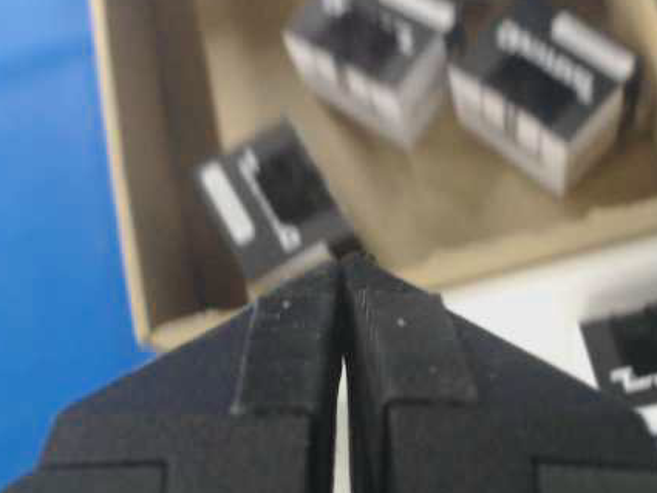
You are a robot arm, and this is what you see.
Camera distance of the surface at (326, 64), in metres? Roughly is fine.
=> Its depth is about 0.42 metres.
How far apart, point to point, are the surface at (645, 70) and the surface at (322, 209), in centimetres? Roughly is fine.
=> ~15 centimetres
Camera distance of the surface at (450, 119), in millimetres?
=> Depth: 455 millimetres.
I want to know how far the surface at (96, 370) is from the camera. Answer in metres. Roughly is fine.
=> Roughly 0.45 metres.
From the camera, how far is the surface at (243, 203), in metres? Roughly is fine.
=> It's about 0.40 metres away.
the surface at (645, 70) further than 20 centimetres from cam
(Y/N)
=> Y
